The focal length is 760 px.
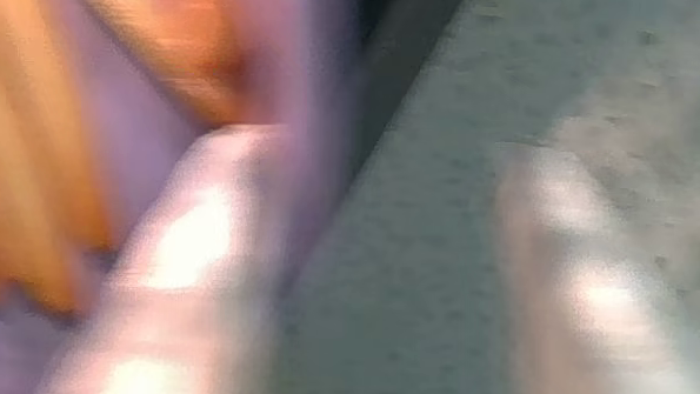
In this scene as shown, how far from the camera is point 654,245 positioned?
6.04 inches

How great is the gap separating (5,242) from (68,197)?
1.7 centimetres

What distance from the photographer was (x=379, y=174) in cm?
17.8

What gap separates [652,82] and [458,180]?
0.044 m

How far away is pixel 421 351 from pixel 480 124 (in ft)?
0.192

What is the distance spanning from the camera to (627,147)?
0.493ft

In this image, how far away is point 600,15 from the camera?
0.479 ft

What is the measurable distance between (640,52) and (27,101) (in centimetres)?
11.6

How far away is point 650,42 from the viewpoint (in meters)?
0.143

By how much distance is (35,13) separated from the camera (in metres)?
0.138

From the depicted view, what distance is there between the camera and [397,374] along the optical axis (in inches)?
7.54

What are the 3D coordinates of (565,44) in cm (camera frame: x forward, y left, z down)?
(15.0, -4.2, -3.0)

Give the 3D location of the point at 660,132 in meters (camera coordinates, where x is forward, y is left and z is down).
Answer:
(0.147, -0.059, -0.012)

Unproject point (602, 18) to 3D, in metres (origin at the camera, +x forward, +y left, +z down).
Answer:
(0.146, -0.048, -0.034)

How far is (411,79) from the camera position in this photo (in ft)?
0.541

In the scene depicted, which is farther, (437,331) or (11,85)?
(437,331)

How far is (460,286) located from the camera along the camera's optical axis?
17.6 cm

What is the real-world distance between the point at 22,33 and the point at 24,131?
0.060ft

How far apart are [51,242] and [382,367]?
0.290 ft
